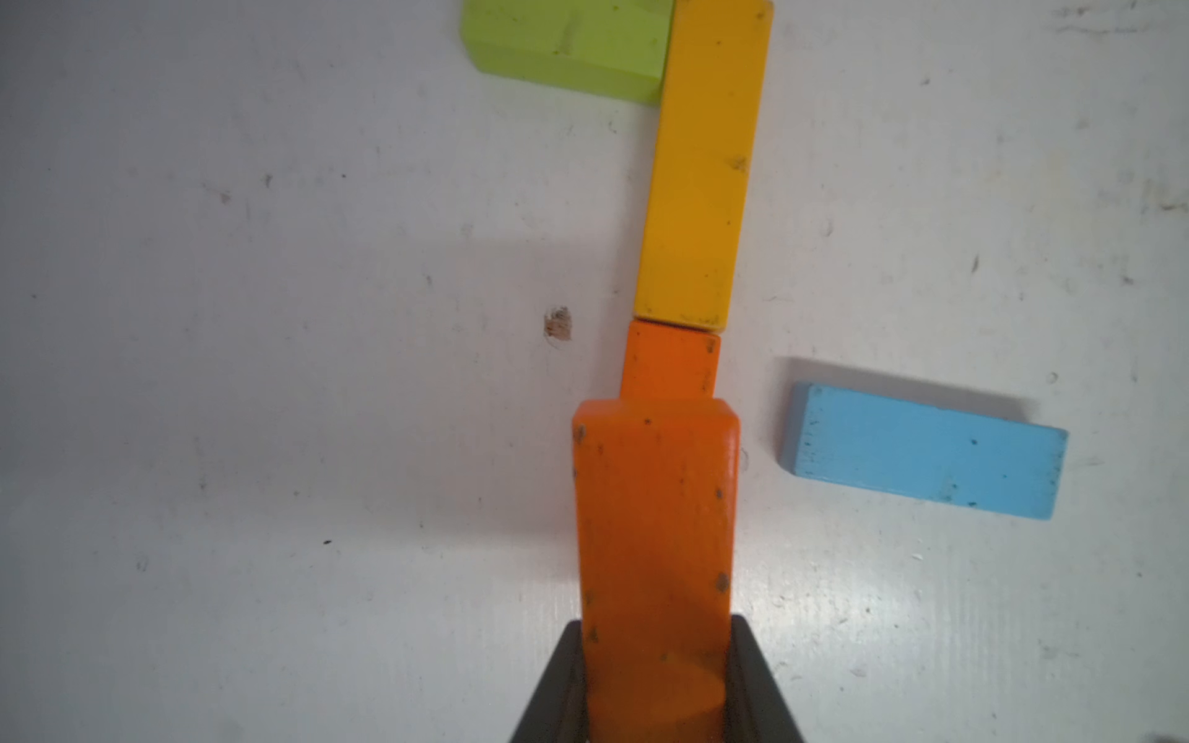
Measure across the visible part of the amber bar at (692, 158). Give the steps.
Actual span: about 2.8 cm
Opposite edges: (655, 153), (750, 168)
Span in the image = sqrt((750 - 655)^2 + (168 - 153)^2) = 96 px
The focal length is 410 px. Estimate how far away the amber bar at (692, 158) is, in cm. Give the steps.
Depth = focal length * actual span / span in the image = 410 * 2.8 / 96 = 12.0 cm
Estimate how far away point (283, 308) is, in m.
0.14
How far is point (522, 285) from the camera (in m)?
0.14
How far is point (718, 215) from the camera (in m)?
0.12
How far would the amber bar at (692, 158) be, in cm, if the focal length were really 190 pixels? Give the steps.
Depth = focal length * actual span / span in the image = 190 * 2.8 / 96 = 5.5 cm
